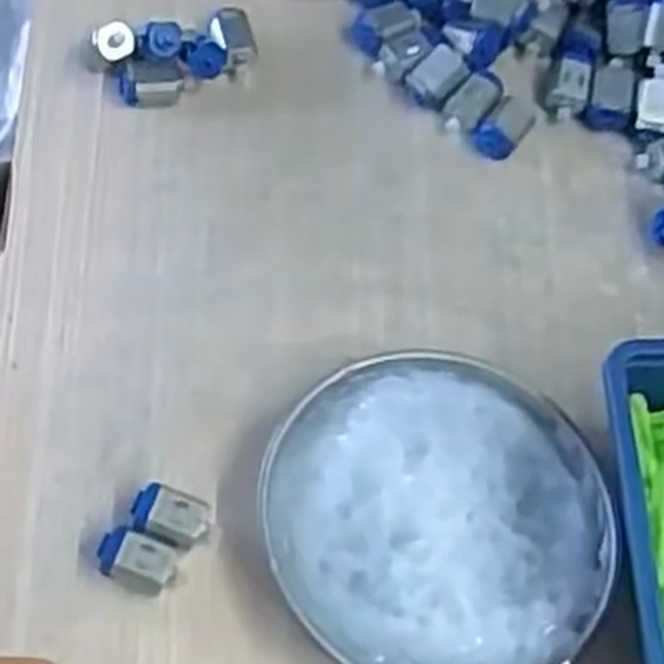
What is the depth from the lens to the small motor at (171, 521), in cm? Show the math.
Edge pixels: (132, 500), (210, 536)
Real size parallel to the image plane: about 3.2 cm
Size in pixels = sqrt((210 - 132)^2 + (536 - 500)^2) = 86 px
Focal length: about 1060 px
Distance = focal length * real size / size in pixels = 1060 * 3.2 / 86 = 39.4 cm
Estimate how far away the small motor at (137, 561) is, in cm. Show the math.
Edge pixels: (96, 543), (176, 581)
Real size parallel to the image plane: about 3.2 cm
Size in pixels = sqrt((176 - 96)^2 + (581 - 543)^2) = 89 px
Distance = focal length * real size / size in pixels = 1060 * 3.2 / 89 = 38.1 cm
